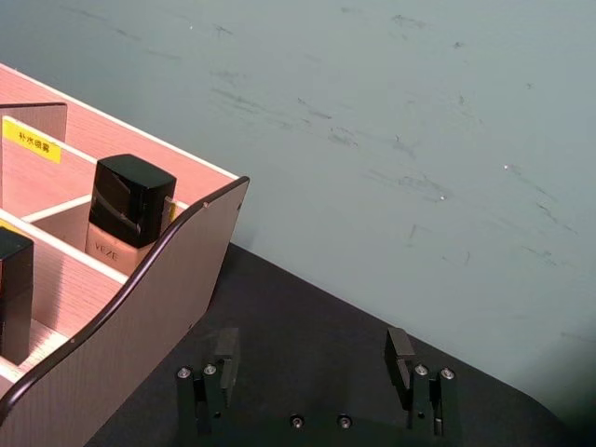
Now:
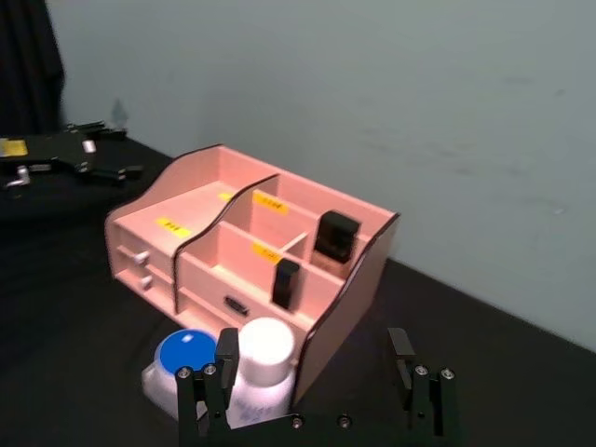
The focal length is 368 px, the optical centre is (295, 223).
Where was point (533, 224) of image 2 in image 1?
[411, 213]
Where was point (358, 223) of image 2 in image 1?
[174, 178]
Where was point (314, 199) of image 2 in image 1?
[121, 149]
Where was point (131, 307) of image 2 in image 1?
out of view
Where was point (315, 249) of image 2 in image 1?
[90, 219]
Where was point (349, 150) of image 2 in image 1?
[196, 100]
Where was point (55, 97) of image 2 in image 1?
out of view
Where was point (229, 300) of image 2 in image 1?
out of view
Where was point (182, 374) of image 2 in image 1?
on the gripper
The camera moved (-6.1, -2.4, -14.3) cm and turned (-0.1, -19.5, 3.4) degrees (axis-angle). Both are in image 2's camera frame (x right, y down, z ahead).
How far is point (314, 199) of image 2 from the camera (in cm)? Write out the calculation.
In image 1: (121, 149)
Lens distortion: small
Without the rotation = (121, 149) rotated by (0.1, 19.5, -3.4) degrees = (254, 161)
Disparity in x = 254 − 314 = -60 px
Pixels from centre = 254 − 295 = -41 px
Depth = (focal length × move right − pixels from centre × move ahead) ÷ disparity = (368 × (-6.1) − (-41) × (-14.3)) ÷ (-60) = (-2244.8 − 586.3) ÷ (-60) = -2831.1 ÷ (-60) = 47.2 cm
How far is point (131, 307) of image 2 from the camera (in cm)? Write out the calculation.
In image 1: out of view, so can't triangulate
Depth ≈ 41.8 cm
